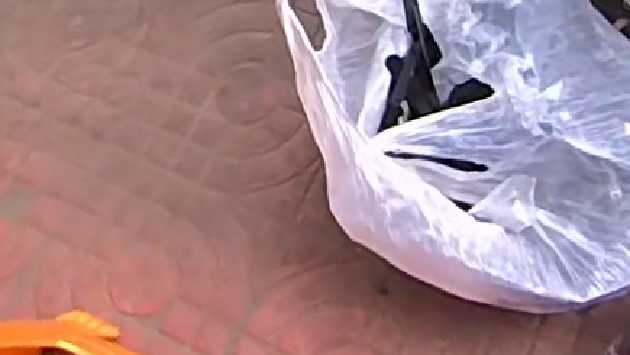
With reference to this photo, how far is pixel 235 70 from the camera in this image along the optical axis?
106.0 cm

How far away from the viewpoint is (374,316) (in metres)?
0.949

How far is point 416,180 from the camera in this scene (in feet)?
2.517

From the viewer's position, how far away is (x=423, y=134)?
744mm

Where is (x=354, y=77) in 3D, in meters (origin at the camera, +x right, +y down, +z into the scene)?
(0.042, -0.105, 0.874)

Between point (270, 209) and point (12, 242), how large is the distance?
302mm

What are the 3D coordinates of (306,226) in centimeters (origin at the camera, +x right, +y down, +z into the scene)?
(-0.8, 5.5, 98.7)

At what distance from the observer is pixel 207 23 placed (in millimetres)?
1079

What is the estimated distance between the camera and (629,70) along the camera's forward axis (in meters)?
0.861

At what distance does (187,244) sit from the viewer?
1.007 meters

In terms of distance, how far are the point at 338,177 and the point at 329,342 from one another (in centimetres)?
23.8

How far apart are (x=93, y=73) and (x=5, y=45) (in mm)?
127

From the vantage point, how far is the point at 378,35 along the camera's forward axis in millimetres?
862

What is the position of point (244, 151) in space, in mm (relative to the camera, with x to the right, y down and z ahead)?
(-84, -33, 1028)

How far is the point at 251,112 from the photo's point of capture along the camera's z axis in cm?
104.5

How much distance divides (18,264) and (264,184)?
29.4 centimetres

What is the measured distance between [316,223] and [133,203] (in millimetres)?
220
